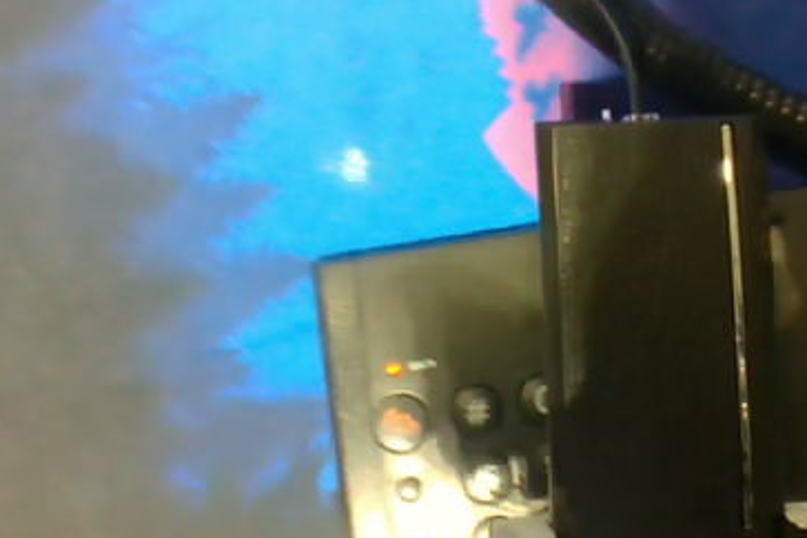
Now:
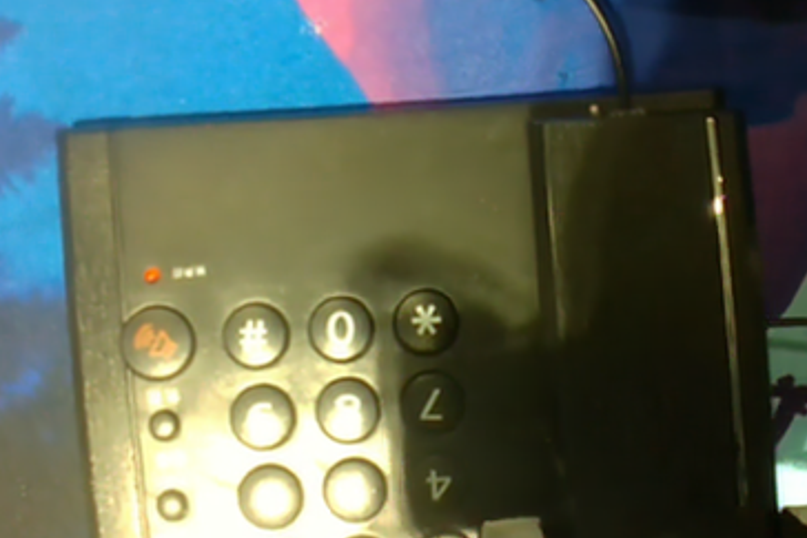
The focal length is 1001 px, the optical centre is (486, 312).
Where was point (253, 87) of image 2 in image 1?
[455, 217]
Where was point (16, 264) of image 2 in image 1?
[270, 373]
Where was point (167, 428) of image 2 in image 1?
[411, 492]
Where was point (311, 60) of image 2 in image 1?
[504, 193]
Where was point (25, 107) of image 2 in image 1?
[280, 249]
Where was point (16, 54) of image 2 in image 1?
[272, 207]
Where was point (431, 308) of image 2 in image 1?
hidden
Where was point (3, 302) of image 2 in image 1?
[259, 405]
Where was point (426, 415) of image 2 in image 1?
hidden
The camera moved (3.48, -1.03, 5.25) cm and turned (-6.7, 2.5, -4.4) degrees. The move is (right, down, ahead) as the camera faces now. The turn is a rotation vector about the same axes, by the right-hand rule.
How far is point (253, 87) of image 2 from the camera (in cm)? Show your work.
In image 1: (455, 217)
Lens distortion: small
With the camera's turn undone = (455, 217) rotated by (6.7, -2.5, 4.4) degrees = (422, 93)
Parallax in x = 422 − 253 = 169 px
Pixels from centre = 422 − 486 = -64 px
Depth = (focal length × move right − pixels from centre × move ahead) / parallax = (1001 × 3.48 − (-64) × 5.25) / 169 = (3483.48 − (-336)) / 169 = 3819.48 / 169 = 22.6 cm
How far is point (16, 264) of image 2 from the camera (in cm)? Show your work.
In image 1: (270, 373)
Lens distortion: small
With the camera's turn undone = (270, 373) rotated by (6.7, -2.5, 4.4) degrees = (224, 237)
Parallax in x = 224 − 16 = 208 px
Pixels from centre = 224 − 486 = -262 px
Depth = (focal length × move right − pixels from centre × move ahead) / parallax = (1001 × 3.48 − (-262) × 5.25) / 208 = (3483.48 − (-1375.5)) / 208 = 4858.98 / 208 = 23.4 cm
